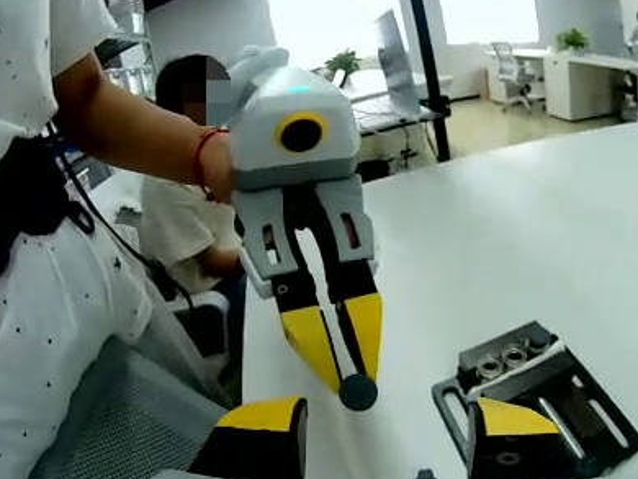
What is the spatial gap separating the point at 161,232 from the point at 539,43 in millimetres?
4605

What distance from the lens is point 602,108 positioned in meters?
2.384

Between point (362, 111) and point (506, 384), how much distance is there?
74.2cm

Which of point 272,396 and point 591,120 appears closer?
point 272,396

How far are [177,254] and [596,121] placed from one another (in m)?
3.533

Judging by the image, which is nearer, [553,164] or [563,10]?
[553,164]

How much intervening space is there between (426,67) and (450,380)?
770 mm

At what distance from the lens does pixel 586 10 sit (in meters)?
2.767

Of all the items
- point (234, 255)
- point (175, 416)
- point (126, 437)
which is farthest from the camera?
point (234, 255)

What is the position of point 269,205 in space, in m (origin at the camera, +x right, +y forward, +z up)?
(-0.031, 0.210, 0.021)

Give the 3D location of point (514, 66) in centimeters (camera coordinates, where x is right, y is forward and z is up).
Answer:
(198.5, 289.7, 184.9)

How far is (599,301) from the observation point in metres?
0.280

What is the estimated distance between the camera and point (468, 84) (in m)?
3.633

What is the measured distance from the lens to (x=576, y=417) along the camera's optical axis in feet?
0.586

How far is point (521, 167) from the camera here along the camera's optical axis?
587 millimetres

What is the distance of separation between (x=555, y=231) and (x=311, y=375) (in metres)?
0.374

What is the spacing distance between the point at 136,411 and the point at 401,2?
4.055m

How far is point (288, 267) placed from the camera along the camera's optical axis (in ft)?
0.634

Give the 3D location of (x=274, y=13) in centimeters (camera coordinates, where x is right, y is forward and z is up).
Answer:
(-58.2, 318.7, 242.4)

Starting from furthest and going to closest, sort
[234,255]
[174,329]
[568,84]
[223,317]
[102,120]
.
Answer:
[568,84], [234,255], [223,317], [174,329], [102,120]

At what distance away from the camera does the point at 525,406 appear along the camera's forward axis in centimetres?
20.6

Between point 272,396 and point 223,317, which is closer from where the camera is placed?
point 272,396

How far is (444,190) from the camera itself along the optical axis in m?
0.595
